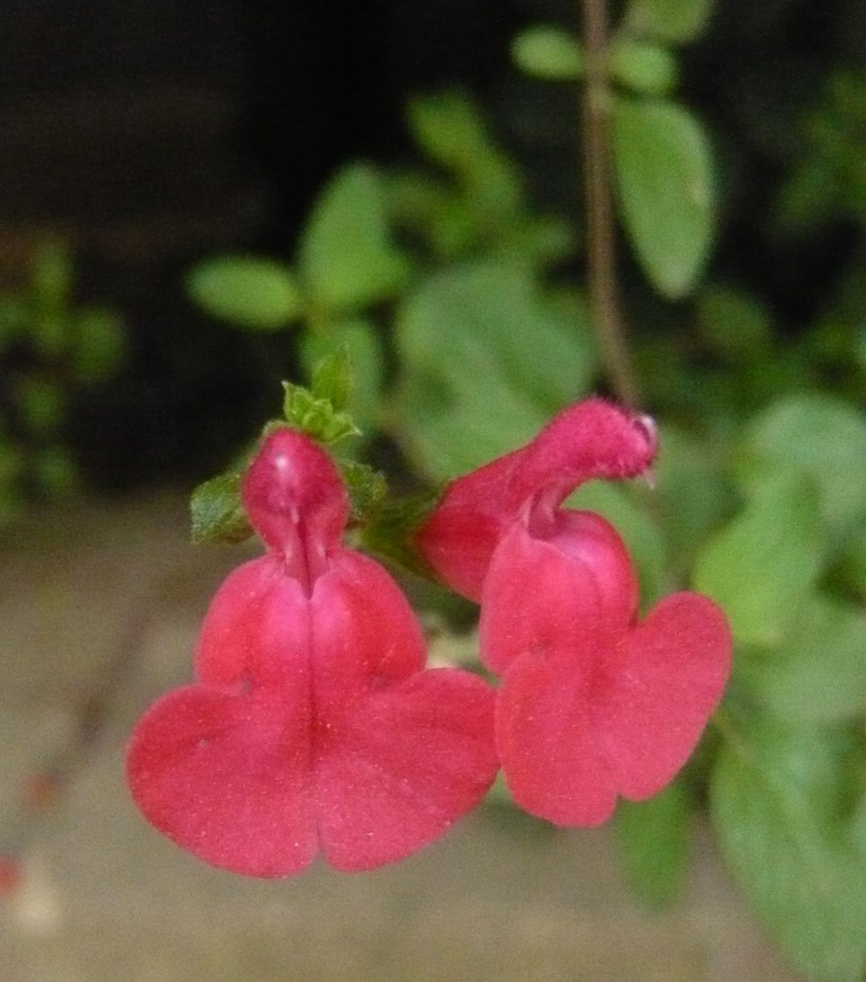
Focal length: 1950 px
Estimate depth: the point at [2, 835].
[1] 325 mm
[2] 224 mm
2
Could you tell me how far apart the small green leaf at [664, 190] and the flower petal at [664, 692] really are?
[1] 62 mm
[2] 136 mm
1
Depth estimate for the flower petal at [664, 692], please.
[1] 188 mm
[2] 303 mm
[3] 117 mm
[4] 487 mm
3
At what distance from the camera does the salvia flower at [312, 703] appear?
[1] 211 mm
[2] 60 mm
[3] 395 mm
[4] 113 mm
4
